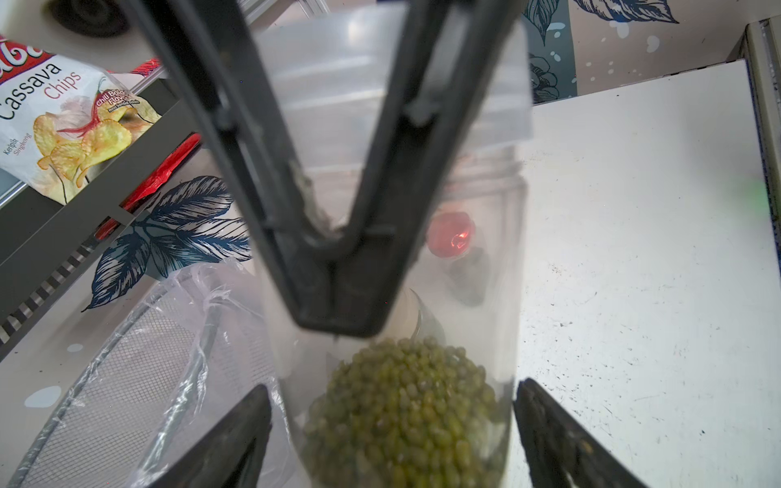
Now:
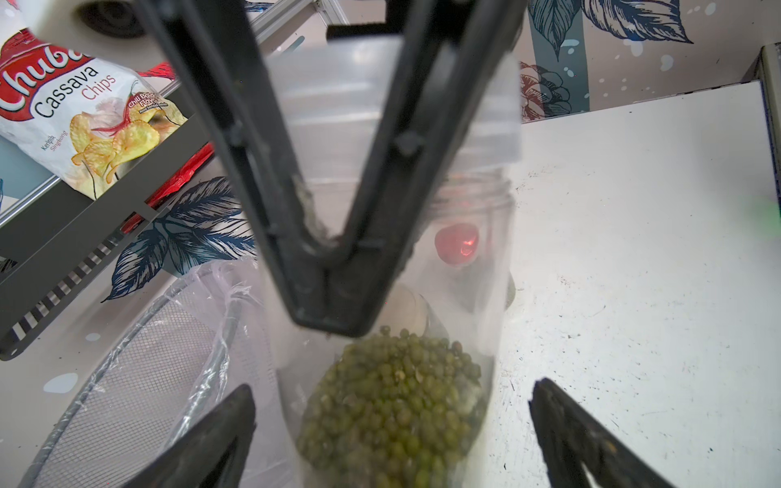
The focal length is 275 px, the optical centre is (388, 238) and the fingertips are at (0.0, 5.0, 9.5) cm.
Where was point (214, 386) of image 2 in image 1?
[191, 398]
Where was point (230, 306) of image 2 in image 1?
[208, 312]
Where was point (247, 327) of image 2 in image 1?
[228, 333]
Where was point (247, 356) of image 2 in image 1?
[229, 363]
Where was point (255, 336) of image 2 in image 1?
[237, 342]
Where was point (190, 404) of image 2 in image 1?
[166, 419]
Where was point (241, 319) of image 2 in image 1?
[221, 325]
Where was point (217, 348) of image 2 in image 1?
[194, 358]
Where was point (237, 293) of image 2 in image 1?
[216, 298]
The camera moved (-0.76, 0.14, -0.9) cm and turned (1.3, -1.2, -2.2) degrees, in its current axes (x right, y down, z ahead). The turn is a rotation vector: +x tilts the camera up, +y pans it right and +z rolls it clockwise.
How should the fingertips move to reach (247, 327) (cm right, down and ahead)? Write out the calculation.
Match in image 1: (228, 333)
Lens distortion: small
Without the rotation = (228, 333) rotated by (-1.3, 1.2, 2.2) degrees = (231, 333)
Parallax in x = 231 - 247 = -16 px
Pixels from centre = 231 - 388 = -157 px
Depth = (focal length * move right - pixels from centre * move ahead) / parallax = (275 * (-0.76) - (-157) * (-0.9)) / (-16) = (-209 - 141.3) / (-16) = -350.3 / (-16) = 21.9 cm
Right of the camera: about -11.2 cm
Down from the camera: about 6.7 cm
Offset = (right, down, depth) - fingertips = (-11.2, 6.7, 21.9) - (0.0, 5.0, 9.5) = (-11.2, 1.7, 12.4) cm
Would closing now pinch that exact spot? no
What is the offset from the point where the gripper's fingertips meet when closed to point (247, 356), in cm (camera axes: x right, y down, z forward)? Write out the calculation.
Match in image 1: (229, 363)
Lens distortion: small
Without the rotation = (229, 363) rotated by (-1.3, 1.2, 2.2) degrees = (230, 363)
Parallax in x = 230 - 247 = -17 px
Pixels from centre = 230 - 388 = -158 px
Depth = (focal length * move right - pixels from centre * move ahead) / parallax = (275 * (-0.76) - (-158) * (-0.9)) / (-17) = (-209 - 142.2) / (-17) = -351.2 / (-17) = 20.7 cm
Right of the camera: about -10.7 cm
Down from the camera: about 8.3 cm
Offset = (right, down, depth) - fingertips = (-10.7, 8.3, 20.7) - (0.0, 5.0, 9.5) = (-10.7, 3.3, 11.2) cm
Would closing now pinch that exact spot? no
